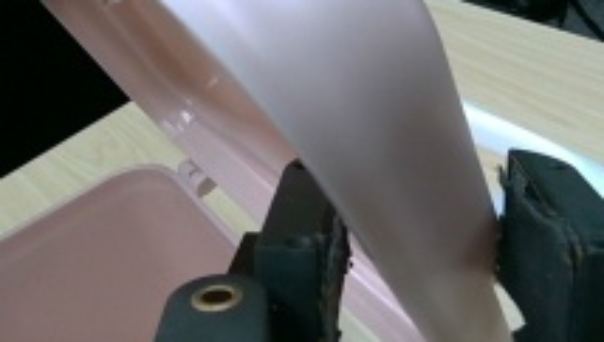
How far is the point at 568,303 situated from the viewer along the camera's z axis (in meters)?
0.071

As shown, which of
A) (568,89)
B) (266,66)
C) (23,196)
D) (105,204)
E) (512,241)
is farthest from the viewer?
(23,196)

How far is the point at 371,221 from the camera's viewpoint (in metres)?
0.075

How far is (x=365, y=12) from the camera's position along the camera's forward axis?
71 millimetres

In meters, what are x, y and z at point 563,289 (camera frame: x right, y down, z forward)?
(0.032, 0.015, 0.072)

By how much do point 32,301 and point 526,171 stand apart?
0.856ft

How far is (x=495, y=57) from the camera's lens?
20.56 inches

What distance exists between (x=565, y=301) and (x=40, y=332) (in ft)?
0.916

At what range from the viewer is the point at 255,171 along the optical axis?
0.264 metres

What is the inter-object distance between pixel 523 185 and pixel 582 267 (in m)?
0.022

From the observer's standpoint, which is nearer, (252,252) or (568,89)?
(252,252)

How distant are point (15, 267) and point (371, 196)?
25.2 cm

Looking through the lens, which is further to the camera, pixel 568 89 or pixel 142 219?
pixel 568 89

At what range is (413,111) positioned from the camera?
0.074 metres

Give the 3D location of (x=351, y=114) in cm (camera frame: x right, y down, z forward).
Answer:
(0.6, -0.6, 7.0)

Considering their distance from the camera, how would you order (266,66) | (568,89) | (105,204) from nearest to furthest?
(266,66) < (105,204) < (568,89)

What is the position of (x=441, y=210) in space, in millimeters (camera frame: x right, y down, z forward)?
(19, 5, 81)

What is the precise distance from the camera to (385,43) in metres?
0.071

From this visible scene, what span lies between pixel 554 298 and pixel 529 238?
0.034 feet

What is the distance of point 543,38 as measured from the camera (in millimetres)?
529

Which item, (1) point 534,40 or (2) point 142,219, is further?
(1) point 534,40

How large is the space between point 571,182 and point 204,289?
2.10 inches

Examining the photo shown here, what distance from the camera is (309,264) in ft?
0.243
